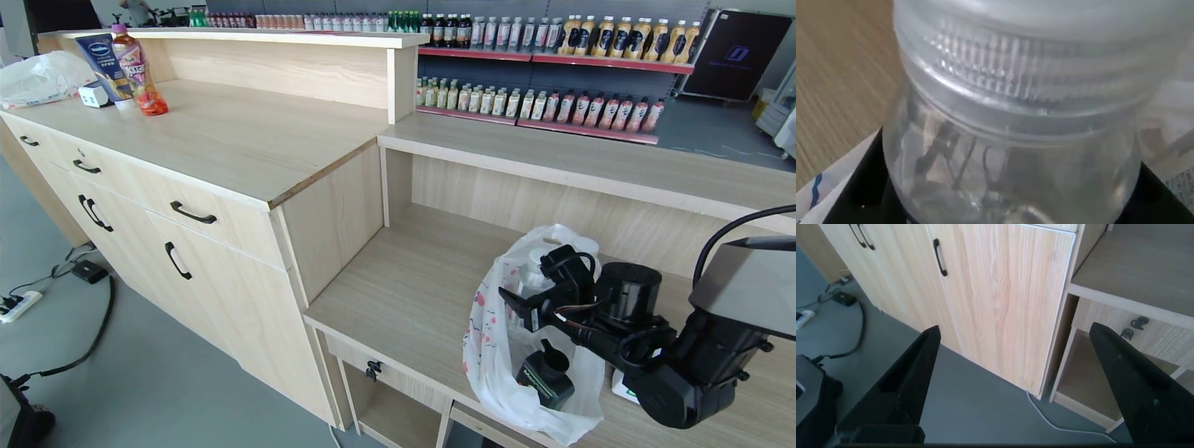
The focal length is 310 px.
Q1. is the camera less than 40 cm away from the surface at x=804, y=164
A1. yes

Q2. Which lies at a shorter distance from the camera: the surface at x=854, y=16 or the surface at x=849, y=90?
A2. the surface at x=849, y=90

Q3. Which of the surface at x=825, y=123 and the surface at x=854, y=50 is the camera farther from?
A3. the surface at x=854, y=50

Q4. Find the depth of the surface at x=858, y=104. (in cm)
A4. 22.2 cm

